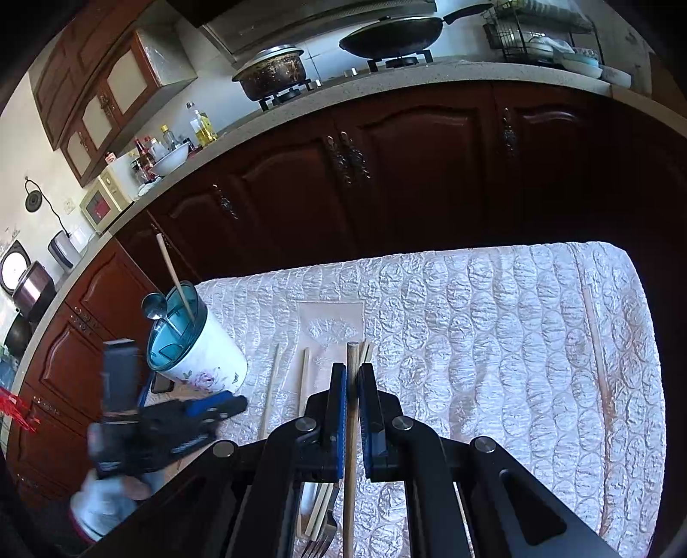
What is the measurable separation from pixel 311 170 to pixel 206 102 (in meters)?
0.93

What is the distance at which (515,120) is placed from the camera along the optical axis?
1.401 ft

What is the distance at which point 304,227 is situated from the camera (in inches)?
31.53

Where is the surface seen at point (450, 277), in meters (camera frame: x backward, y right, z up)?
(-0.298, 0.124, 0.033)

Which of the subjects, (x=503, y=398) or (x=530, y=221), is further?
(x=530, y=221)

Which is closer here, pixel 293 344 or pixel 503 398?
pixel 503 398

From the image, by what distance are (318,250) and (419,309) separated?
61.3 cm

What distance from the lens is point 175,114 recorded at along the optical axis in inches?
36.39

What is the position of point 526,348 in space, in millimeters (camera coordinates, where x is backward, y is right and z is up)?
(-239, 198, -47)

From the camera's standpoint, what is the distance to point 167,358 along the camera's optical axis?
0.32 metres

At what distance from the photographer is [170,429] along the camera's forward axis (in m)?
0.16

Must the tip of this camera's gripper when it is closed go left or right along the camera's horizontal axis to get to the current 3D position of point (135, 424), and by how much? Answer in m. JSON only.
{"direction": "left", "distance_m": 0.164}

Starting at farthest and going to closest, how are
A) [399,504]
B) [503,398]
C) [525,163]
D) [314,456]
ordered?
1. [525,163]
2. [503,398]
3. [399,504]
4. [314,456]

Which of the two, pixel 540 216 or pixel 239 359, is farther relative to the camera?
pixel 540 216

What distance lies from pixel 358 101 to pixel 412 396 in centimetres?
61.2

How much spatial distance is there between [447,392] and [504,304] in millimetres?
121

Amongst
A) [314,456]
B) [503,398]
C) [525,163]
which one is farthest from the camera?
[525,163]

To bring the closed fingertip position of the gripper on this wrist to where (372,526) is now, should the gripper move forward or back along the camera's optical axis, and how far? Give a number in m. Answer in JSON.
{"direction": "forward", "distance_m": 0.054}

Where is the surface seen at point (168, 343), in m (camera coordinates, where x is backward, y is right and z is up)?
(-0.324, -0.263, -0.056)

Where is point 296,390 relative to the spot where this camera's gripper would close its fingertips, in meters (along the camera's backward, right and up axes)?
(-0.187, -0.064, -0.071)

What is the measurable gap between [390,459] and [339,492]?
20.5 centimetres

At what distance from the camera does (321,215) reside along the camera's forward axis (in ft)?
2.49

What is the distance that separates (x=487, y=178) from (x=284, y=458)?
742mm

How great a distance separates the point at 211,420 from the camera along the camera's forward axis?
197 millimetres

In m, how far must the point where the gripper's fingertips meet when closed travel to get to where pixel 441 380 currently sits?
0.17

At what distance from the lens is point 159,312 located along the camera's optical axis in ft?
1.04

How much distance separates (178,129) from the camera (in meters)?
0.97
